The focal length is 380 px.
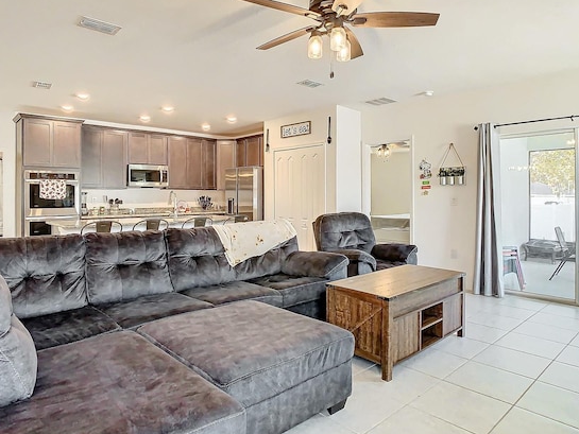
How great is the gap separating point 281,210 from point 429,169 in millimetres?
2613

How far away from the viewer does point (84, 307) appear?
101 inches

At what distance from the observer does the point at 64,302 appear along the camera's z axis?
8.18 ft

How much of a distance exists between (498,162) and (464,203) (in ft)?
2.13

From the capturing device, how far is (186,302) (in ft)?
8.61

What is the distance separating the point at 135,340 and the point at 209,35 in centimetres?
249

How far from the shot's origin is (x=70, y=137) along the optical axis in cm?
610

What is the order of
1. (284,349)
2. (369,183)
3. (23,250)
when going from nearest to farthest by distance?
(284,349) < (23,250) < (369,183)

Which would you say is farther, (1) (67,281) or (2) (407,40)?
(2) (407,40)

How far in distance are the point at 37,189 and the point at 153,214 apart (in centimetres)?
186

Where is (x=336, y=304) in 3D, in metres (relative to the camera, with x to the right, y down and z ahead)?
(0.35, 0.66, 2.90)

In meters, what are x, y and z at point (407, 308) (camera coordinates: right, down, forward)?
(0.83, 0.64, 2.71)

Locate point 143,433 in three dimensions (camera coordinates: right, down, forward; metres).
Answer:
(-0.45, 0.67, 1.20)

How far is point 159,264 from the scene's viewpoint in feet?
9.70

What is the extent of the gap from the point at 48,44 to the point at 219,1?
5.81ft

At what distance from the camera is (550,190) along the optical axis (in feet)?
15.0

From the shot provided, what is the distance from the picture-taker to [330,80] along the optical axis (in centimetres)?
446

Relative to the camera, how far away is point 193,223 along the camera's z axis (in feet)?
19.6

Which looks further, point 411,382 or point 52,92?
point 52,92

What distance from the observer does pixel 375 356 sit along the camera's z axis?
104 inches

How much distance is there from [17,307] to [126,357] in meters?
1.11

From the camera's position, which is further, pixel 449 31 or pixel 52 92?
pixel 52 92

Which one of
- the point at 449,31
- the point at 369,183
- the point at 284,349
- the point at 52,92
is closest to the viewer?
the point at 284,349
